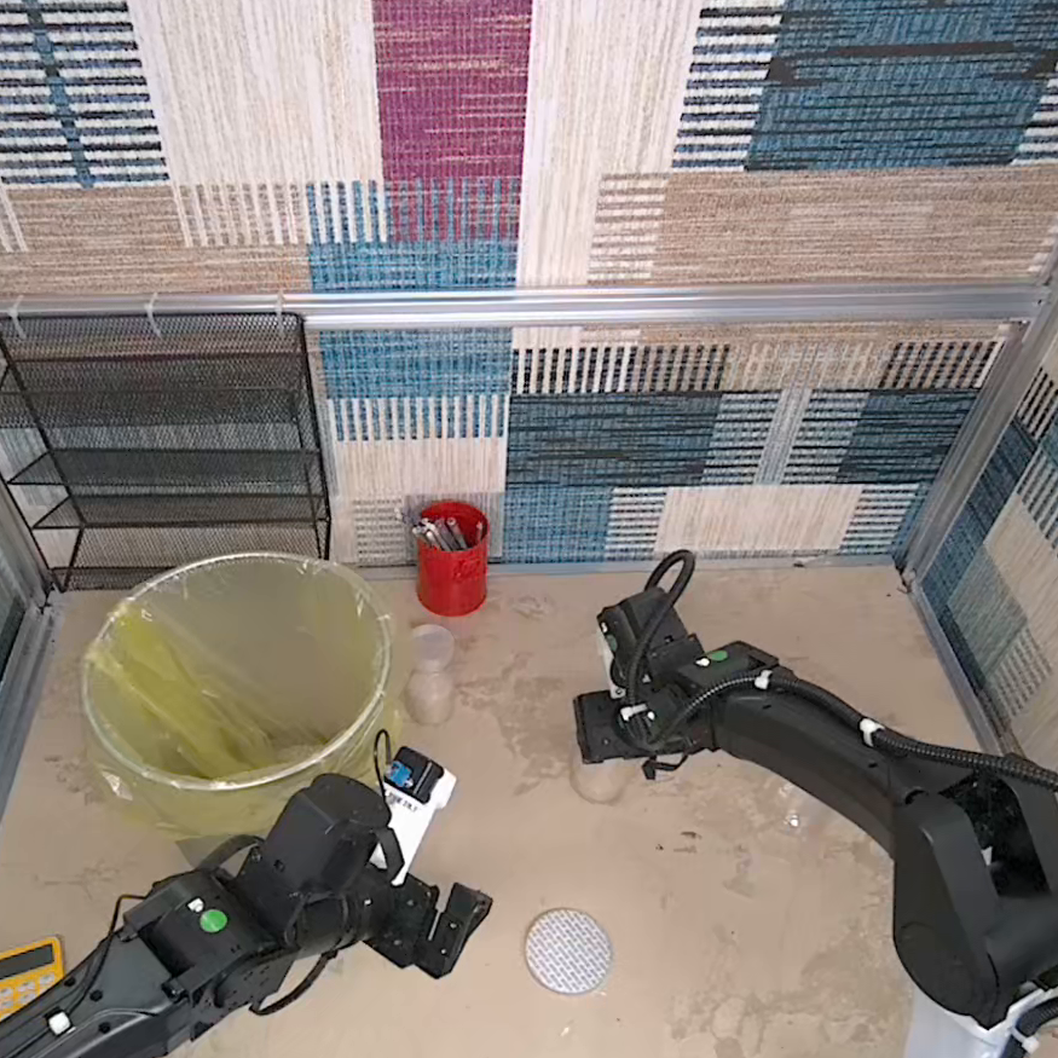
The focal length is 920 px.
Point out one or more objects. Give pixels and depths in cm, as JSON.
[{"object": "patterned white jar lid", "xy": [567, 950], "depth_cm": 89.3}, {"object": "small plastic jar with rice", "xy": [428, 694], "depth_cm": 104.2}, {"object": "red cup with utensils", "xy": [451, 537], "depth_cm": 105.8}]
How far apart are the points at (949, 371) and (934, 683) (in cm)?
36.8
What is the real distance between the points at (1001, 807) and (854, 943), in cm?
41.8
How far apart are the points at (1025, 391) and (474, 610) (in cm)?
67.7
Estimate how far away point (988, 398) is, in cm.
105.4
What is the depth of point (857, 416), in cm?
110.3
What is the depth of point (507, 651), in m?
1.15
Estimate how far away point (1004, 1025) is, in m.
0.53
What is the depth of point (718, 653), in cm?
71.1
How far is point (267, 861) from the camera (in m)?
0.57
